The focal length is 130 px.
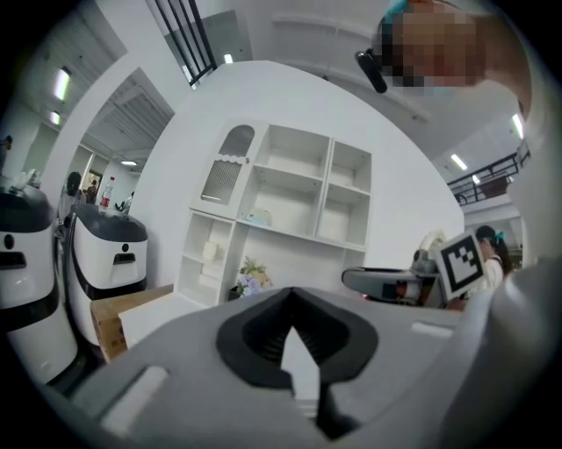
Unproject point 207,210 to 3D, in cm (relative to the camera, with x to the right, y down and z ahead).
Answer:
(-40.9, -6.5, 64.2)

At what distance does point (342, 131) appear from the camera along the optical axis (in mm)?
1001

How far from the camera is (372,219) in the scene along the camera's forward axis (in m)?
0.922

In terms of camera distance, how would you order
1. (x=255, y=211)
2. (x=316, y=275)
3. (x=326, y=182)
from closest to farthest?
1. (x=326, y=182)
2. (x=255, y=211)
3. (x=316, y=275)

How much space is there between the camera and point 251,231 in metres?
0.896

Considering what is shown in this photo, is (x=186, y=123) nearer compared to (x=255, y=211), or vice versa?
(x=255, y=211)

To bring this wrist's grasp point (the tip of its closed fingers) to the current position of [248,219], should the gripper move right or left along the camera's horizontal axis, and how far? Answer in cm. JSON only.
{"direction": "left", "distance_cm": 22.2}

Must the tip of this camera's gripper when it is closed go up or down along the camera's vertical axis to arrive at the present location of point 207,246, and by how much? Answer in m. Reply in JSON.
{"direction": "down", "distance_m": 0.081}

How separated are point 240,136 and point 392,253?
139.8 centimetres

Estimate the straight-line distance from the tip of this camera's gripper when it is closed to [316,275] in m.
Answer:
0.840

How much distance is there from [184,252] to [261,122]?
3.005ft

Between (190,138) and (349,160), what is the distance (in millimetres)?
1435

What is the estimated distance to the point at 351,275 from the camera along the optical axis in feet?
0.572

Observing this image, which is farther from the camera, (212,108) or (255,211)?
(212,108)

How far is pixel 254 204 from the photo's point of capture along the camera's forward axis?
89.0 cm

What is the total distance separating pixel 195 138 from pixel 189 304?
1380mm

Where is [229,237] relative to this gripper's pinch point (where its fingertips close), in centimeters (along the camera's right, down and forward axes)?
(-28.9, 1.9, 53.2)

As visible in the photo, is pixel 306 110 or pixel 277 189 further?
pixel 306 110

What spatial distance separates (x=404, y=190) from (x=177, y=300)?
1.907 meters

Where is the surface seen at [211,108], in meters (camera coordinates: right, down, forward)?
(-0.790, -1.236, 1.043)

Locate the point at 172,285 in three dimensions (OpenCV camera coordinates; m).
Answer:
(-0.832, 0.463, 0.753)

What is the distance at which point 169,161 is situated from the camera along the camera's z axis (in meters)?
0.969

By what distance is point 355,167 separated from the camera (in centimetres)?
90.0

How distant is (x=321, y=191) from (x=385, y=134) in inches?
46.35

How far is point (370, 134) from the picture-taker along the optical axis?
3.316 ft

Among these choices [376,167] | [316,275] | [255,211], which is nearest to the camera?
[255,211]

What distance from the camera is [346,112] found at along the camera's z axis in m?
1.037
